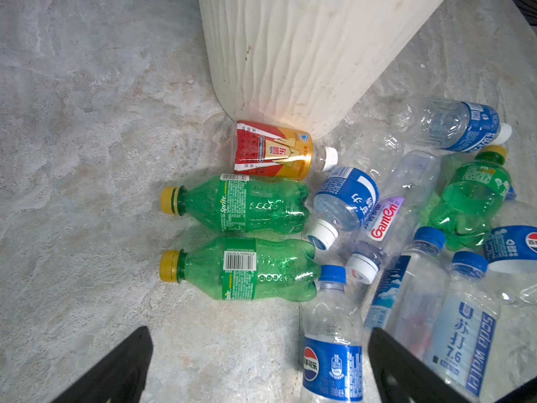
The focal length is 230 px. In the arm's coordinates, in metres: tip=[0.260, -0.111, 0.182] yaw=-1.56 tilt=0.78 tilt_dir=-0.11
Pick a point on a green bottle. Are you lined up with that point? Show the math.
Green bottle: at (236, 267)
Spot straight below the gripper: (239, 303)
Error right in the image: about -0.006 m
Error up in the image: about 0.033 m
Image right, in the arm's axes = (cos(yaw), sin(yaw)) = (cos(-1.56), sin(-1.56)) = (0.011, -1.000)
Image up, in the arm's axes = (-sin(yaw), cos(yaw)) = (1.000, 0.011)
Move = error right * image right + error up * image up = -0.006 * (0.011, -1.000) + 0.033 * (1.000, 0.011) = (0.033, 0.006) m
New position = tip + move = (0.260, -0.111) + (0.033, 0.006) = (0.293, -0.105) m
Distance to move = sqrt(0.033^2 + 0.006^2) = 0.034 m
Lined up (within 0.02 m)? 0.034 >= 0.02, so no
